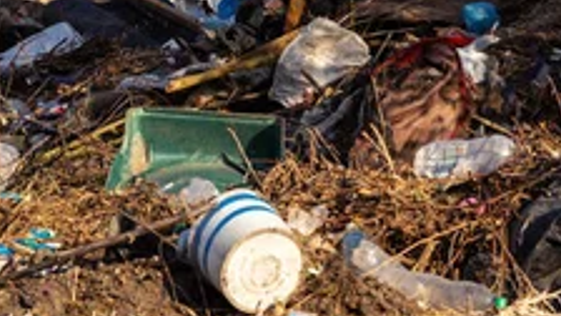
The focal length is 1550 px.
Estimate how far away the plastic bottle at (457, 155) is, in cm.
523.0
